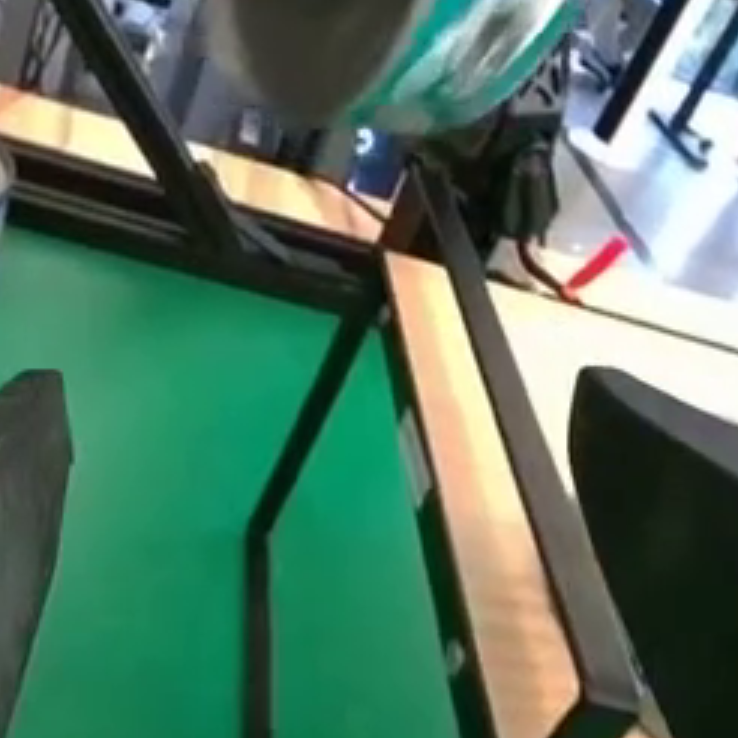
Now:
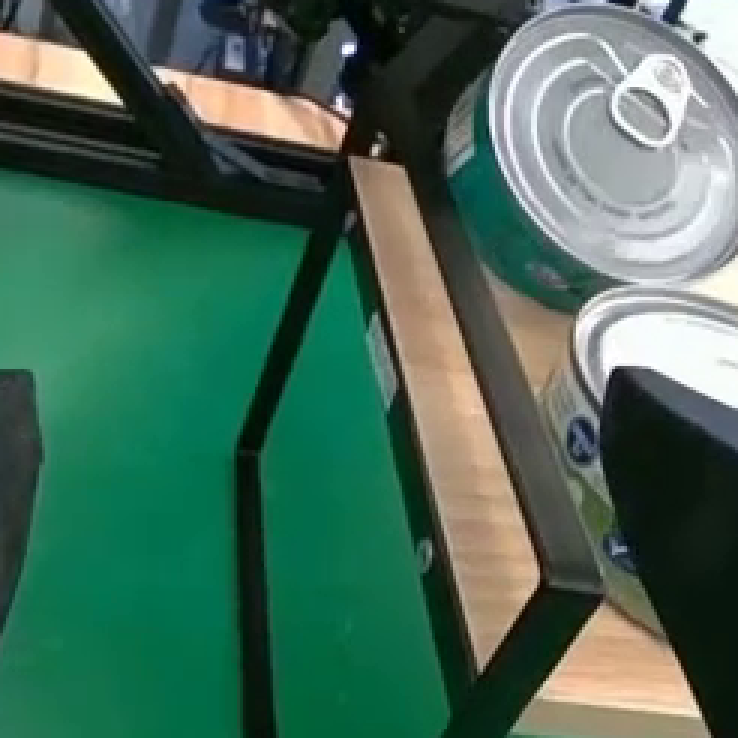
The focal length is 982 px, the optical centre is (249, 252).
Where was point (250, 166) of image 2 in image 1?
[272, 246]
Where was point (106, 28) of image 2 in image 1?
[145, 103]
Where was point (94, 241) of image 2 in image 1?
[117, 309]
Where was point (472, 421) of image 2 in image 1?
[506, 527]
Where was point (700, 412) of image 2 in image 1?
on the gripper
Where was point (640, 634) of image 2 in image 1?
out of view
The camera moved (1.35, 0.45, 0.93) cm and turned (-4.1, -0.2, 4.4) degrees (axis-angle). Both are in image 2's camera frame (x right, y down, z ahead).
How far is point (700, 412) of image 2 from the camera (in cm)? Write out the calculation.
Match in image 1: it moves with the camera, so can't triangulate
Estimated depth ≈ 9.2 cm
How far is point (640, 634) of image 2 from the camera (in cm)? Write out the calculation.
Match in image 1: out of view, so can't triangulate
Estimated depth ≈ 18.5 cm
